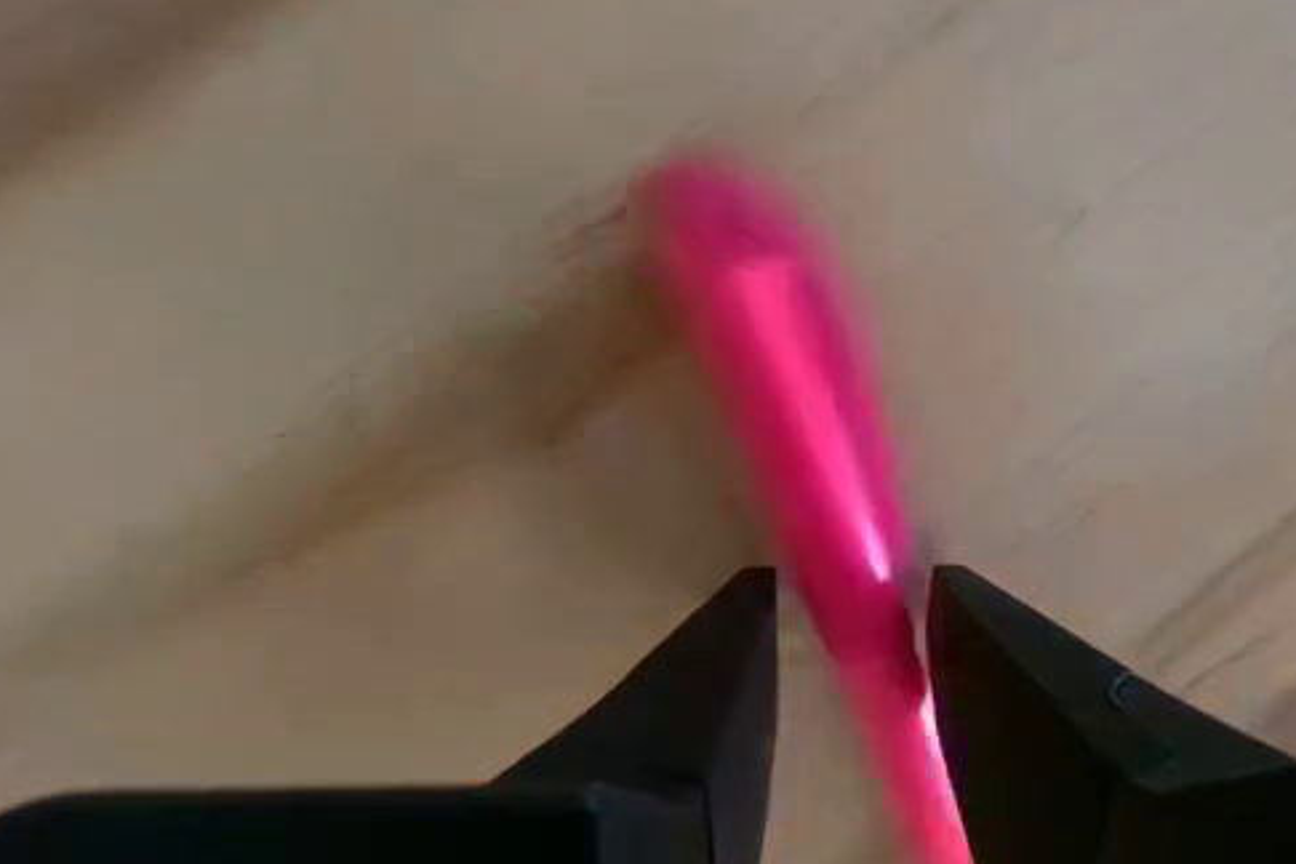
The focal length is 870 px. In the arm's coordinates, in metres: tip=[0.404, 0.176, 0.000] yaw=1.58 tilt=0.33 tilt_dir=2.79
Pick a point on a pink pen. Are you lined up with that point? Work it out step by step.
Pink pen: pixel (756, 316)
Spot straight below the gripper: (852, 595)
Error right in the image: about -0.013 m
Error up in the image: about 0.034 m
Image right, in the arm's axes = (cos(yaw), sin(yaw)) = (cos(1.58), sin(1.58)) = (-0.009, 1.000)
Image up, in the arm's axes = (-sin(yaw), cos(yaw)) = (-1.000, -0.009)
Move = error right * image right + error up * image up = -0.013 * (-0.009, 1.000) + 0.034 * (-1.000, -0.009) = (-0.034, -0.013) m
New position = tip + move = (0.404, 0.176) + (-0.034, -0.013) = (0.370, 0.163) m
Distance to move = sqrt((-0.034)^2 + (-0.013)^2) = 0.036 m
Lined up (within 0.02 m)? 0.036 >= 0.02, so no
